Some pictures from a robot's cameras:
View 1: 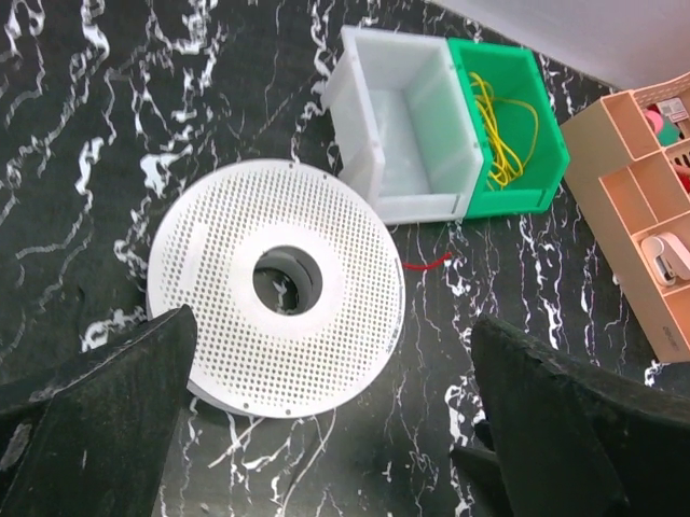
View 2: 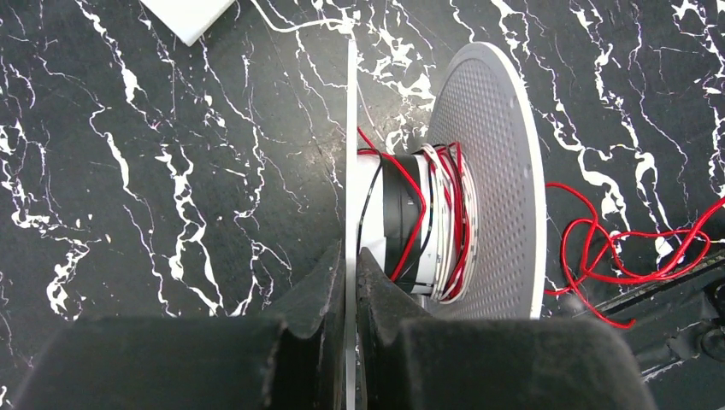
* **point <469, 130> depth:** 18 cm
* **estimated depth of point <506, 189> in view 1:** 56 cm
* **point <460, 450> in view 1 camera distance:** 31 cm
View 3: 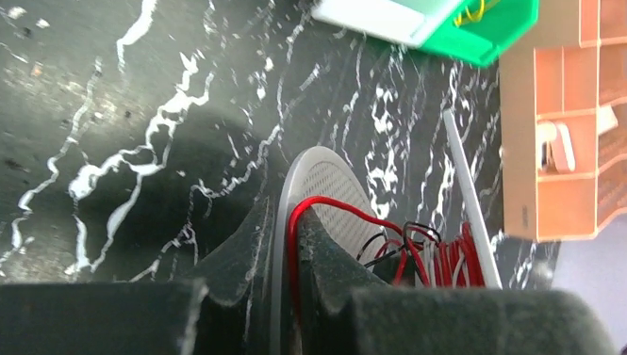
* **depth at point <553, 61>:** 50 cm
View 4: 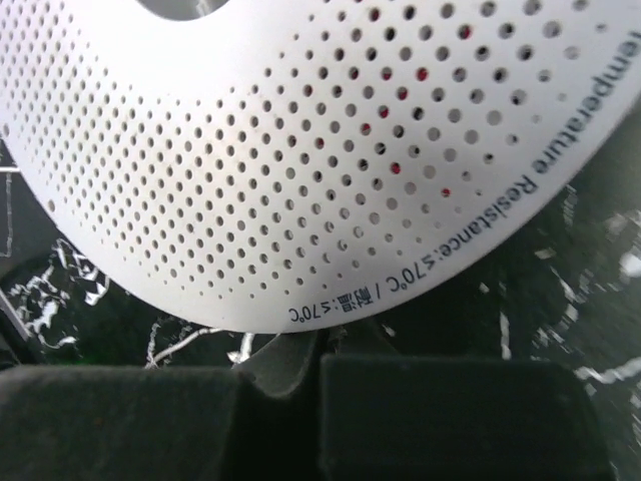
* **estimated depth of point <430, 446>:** 3 cm
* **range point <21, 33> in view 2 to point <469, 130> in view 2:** 38 cm
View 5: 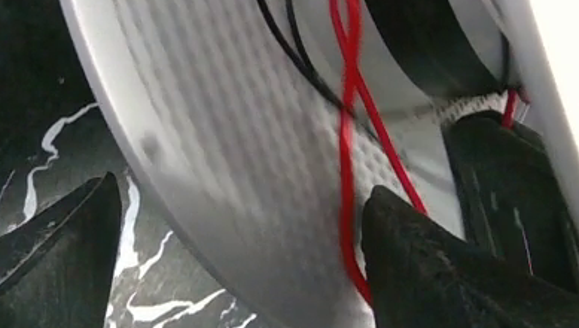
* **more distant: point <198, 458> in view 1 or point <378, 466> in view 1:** point <378, 466> in view 1
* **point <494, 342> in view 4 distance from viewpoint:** 14 cm
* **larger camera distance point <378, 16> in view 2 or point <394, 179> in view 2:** point <378, 16> in view 2
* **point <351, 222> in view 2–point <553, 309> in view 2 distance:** 28 cm
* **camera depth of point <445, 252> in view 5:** 10 cm
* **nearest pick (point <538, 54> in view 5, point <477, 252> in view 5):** point <538, 54> in view 5
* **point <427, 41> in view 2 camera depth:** 32 cm
